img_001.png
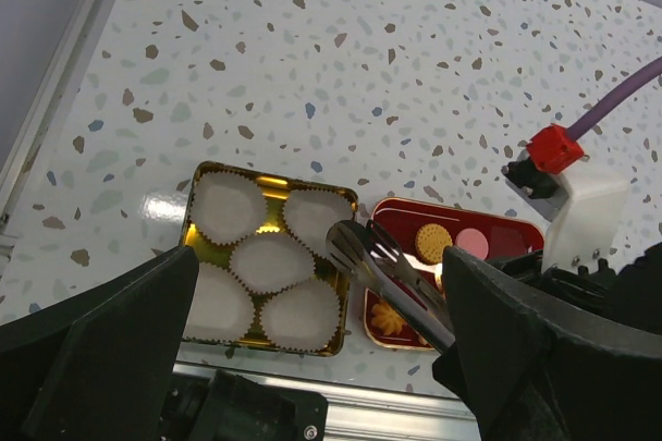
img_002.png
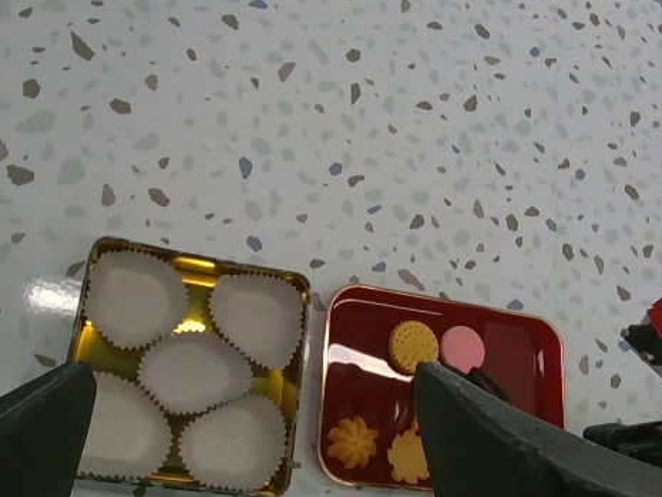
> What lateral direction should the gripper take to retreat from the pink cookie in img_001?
Left
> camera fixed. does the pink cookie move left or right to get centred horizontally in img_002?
Left
